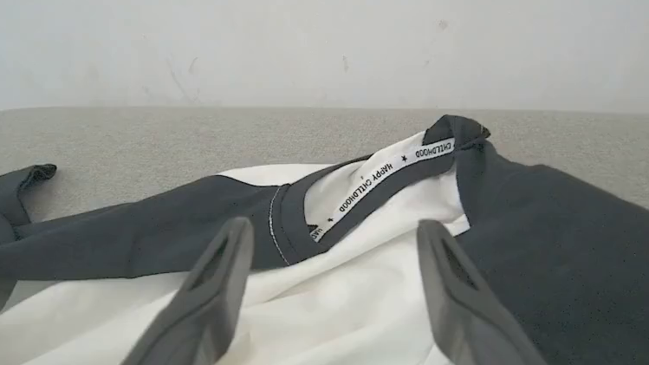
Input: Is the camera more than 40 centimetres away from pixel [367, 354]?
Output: no
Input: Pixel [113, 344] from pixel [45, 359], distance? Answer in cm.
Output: approx. 3.0 centimetres
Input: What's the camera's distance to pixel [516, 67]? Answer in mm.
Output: approx. 520 millimetres
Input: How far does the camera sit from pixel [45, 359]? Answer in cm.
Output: approx. 20.0 centimetres
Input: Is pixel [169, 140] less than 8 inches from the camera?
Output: no
